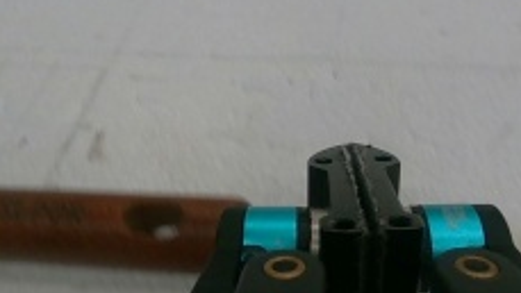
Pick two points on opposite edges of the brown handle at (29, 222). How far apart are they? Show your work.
Actual size ≈ 1.6 cm
Edges: (28, 257), (30, 191)
Size in pixels = √((30 - 28)² + (257 - 191)²) = 66 px
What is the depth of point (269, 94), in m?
0.15
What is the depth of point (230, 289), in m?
0.07
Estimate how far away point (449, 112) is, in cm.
14.1
